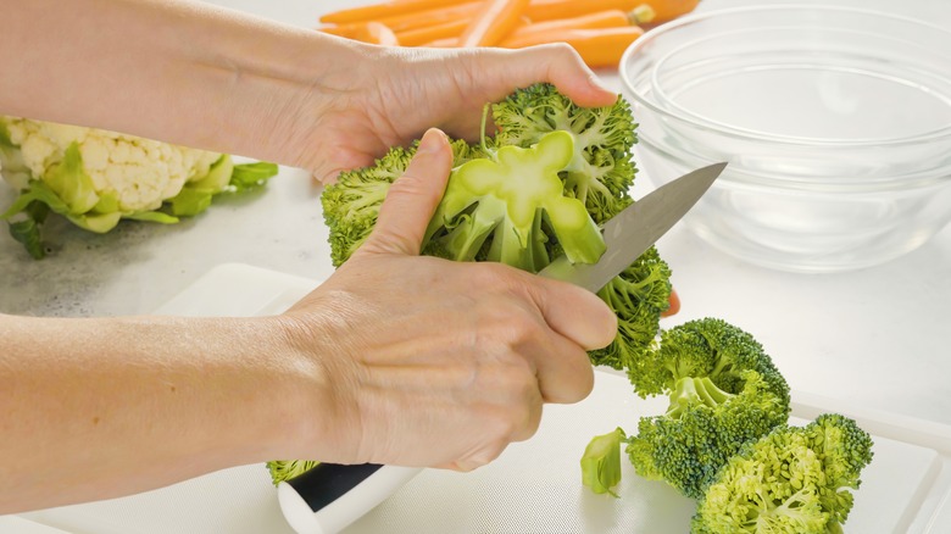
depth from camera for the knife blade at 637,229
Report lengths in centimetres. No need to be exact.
about 62 centimetres

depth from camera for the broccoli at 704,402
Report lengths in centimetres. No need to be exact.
about 65 centimetres

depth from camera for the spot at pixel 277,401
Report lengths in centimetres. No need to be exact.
about 55 centimetres

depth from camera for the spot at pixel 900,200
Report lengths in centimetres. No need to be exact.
about 74 centimetres

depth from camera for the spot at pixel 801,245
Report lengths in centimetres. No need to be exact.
about 78 centimetres

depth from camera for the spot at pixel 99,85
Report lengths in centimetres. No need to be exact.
about 70 centimetres

